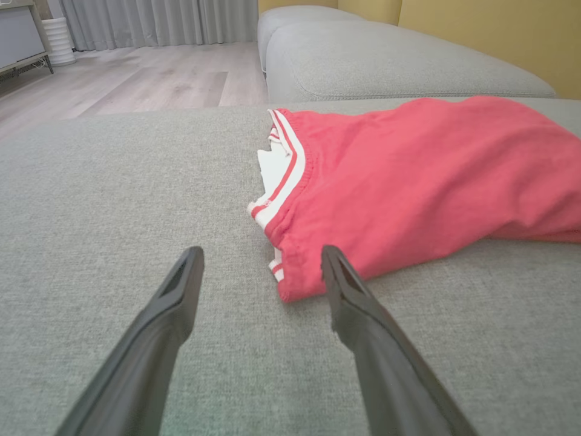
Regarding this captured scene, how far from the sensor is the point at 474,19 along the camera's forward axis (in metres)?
0.949

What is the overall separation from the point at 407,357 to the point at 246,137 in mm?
254

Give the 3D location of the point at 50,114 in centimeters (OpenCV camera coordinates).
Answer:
(-126.0, -54.9, 144.4)

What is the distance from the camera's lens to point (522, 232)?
0.173 m

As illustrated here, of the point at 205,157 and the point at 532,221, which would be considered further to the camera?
the point at 205,157

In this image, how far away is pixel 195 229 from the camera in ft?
0.600

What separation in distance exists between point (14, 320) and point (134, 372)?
0.433 ft

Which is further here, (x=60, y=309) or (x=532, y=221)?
(x=532, y=221)

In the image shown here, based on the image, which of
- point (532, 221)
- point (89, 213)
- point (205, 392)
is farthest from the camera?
point (89, 213)

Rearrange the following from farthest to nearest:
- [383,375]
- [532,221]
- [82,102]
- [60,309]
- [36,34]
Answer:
[36,34] → [82,102] → [532,221] → [60,309] → [383,375]

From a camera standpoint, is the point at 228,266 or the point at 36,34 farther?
the point at 36,34

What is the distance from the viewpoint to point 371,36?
906 millimetres

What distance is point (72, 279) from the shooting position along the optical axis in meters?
0.152

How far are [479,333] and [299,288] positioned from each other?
0.279 feet

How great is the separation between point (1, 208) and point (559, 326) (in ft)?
1.174

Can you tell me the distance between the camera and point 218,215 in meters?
0.193

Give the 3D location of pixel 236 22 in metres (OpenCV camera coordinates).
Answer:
(-0.560, -2.030, 3.091)

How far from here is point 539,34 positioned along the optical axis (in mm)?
729

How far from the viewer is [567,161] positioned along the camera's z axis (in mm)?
187

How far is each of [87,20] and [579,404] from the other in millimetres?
4144

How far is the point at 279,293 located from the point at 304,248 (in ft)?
0.085

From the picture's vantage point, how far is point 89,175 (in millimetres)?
235

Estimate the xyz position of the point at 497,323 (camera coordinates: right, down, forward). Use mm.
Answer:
(97, 50, 144)
